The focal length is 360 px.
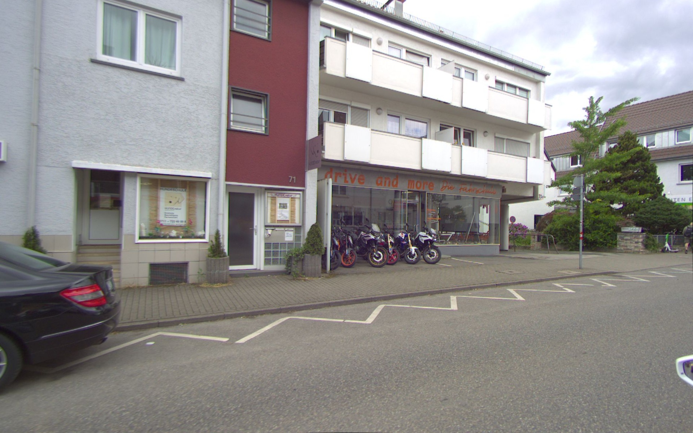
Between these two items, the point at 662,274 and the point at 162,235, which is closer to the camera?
the point at 162,235

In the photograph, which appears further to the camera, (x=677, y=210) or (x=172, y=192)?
(x=677, y=210)

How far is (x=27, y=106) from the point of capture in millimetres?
6677

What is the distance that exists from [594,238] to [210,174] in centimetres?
2174

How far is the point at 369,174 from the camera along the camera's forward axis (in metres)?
13.8

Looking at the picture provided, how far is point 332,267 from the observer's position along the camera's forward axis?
9938 mm

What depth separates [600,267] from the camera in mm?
12503

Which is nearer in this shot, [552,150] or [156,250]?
[156,250]

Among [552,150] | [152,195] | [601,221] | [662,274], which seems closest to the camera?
[152,195]

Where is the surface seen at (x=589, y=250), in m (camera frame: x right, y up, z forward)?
(11.88, -1.50, 17.55)

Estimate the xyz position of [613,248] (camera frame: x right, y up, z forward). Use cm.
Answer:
(1421, -153, 1912)

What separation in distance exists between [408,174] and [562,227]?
1383cm

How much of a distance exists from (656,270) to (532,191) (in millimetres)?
7645

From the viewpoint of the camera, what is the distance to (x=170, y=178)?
27.2ft

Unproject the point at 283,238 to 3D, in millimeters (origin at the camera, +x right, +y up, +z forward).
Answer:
(-1795, -502, 9698)

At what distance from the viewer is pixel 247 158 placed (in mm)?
8937

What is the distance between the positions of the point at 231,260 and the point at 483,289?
6.27m

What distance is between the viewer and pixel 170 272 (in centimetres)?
810

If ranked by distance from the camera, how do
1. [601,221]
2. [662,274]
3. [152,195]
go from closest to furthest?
[152,195] < [662,274] < [601,221]

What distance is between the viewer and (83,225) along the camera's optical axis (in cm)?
834

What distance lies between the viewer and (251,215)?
370 inches

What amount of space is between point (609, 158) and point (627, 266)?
10835 mm

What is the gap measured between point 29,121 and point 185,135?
2.70 meters
